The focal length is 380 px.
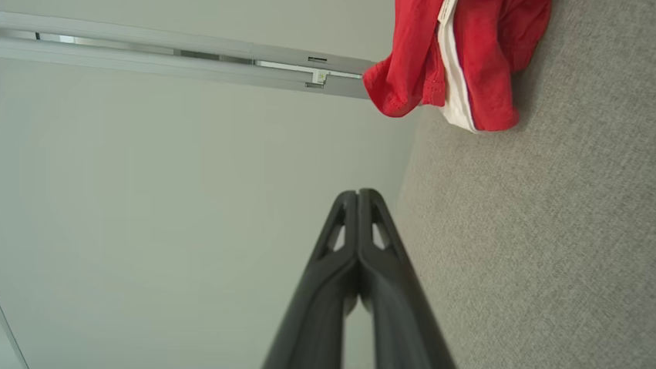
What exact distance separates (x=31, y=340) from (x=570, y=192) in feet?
3.643

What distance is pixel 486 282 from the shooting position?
0.235m

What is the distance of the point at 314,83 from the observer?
58.8cm

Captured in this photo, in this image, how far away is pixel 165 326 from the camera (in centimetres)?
86.1

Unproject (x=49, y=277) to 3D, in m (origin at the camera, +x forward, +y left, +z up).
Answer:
(0.783, 0.562, -0.188)

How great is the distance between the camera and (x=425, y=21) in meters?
0.211

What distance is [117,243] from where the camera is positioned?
2.438ft

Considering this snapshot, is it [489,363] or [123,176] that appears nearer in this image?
[489,363]

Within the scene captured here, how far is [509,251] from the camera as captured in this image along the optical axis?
214mm

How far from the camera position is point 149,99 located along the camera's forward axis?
1.995 ft

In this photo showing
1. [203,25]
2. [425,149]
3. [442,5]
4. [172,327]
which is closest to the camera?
[442,5]

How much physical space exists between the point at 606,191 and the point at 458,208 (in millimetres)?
125

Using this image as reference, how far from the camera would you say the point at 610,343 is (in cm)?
14.9

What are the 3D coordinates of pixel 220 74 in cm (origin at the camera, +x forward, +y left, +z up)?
(57.4, 16.3, 16.8)

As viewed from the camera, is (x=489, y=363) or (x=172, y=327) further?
(x=172, y=327)

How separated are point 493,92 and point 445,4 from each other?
5.4 centimetres

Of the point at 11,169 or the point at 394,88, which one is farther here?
the point at 11,169

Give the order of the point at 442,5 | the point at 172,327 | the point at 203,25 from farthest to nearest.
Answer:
1. the point at 172,327
2. the point at 203,25
3. the point at 442,5

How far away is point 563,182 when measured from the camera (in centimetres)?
17.9

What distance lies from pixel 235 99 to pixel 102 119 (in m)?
0.220

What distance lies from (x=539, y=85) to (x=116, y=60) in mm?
575

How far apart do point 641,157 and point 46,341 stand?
111.8 centimetres

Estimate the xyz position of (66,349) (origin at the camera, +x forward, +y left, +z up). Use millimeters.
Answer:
(886, 596, -377)
